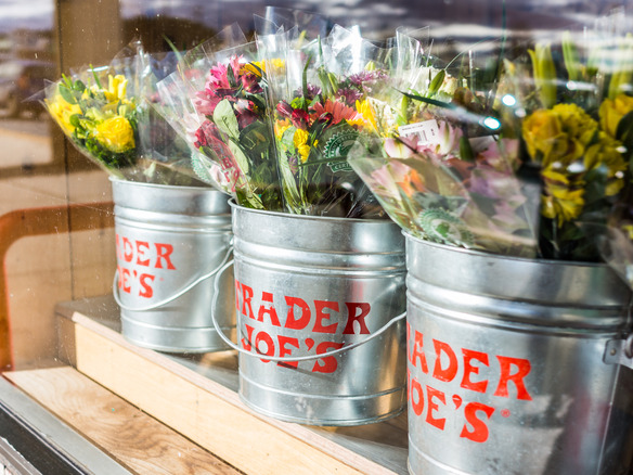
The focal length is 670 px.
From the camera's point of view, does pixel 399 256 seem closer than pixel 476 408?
No

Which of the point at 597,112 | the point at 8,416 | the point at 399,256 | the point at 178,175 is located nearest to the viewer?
the point at 597,112

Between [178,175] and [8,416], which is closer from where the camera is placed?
[178,175]

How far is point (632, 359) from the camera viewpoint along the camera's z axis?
641 mm

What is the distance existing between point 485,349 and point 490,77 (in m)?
0.33

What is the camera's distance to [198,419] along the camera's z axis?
4.24 ft

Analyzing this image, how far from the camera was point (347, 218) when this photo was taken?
90 centimetres

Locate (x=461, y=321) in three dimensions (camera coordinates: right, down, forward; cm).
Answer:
(15, 9, 70)

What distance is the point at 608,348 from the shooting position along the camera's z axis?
2.13ft

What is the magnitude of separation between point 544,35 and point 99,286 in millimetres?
1223

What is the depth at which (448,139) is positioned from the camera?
0.72 m

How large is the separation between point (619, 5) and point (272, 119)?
1.62 ft

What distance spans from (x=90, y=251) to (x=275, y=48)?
90 centimetres

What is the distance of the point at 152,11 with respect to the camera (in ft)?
5.15

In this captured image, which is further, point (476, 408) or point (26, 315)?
point (26, 315)

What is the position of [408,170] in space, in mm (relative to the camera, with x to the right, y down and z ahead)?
(99, -72, 716)

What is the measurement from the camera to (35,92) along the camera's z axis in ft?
5.53

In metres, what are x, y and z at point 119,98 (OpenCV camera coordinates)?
(-0.40, -0.28, 1.36)

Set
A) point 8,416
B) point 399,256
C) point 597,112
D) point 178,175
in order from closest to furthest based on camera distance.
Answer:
point 597,112 → point 399,256 → point 178,175 → point 8,416

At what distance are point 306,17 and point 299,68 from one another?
6.3 inches

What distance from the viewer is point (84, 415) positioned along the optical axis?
152cm

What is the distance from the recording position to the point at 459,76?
90cm

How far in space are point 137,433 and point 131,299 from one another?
0.28m
